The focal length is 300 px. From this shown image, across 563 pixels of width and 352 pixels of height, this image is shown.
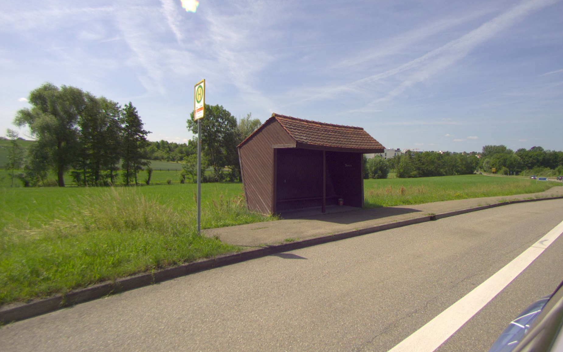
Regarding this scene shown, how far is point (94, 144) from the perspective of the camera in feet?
197

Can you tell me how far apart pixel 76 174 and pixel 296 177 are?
204ft

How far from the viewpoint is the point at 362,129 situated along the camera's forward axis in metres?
12.1

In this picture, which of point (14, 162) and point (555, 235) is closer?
point (555, 235)

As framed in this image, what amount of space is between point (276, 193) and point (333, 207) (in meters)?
3.64

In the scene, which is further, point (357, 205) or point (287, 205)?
point (357, 205)

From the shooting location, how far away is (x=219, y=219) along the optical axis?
8321 millimetres

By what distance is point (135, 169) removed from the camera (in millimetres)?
63292

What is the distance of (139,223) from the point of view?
20.3 feet

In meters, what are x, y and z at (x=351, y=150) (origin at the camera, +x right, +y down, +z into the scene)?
(2.36, -0.83, 10.15)

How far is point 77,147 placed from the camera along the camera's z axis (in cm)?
5741

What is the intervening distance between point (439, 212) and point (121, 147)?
212ft

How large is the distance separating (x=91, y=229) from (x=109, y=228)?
29cm

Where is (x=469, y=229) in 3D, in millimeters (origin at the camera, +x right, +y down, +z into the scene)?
(5170, 1420, 8346)

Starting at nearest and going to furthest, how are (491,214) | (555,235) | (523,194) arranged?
(555,235) → (491,214) → (523,194)

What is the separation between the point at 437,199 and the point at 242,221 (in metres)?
12.2

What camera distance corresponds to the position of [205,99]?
5.60m

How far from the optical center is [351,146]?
396 inches

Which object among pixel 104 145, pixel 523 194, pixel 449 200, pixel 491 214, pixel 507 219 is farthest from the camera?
pixel 104 145

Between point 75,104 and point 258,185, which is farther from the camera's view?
point 75,104

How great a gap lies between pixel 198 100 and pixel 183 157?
70.7 metres

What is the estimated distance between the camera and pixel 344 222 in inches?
330

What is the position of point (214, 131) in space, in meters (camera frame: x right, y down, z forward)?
(-16.29, -10.37, 72.61)
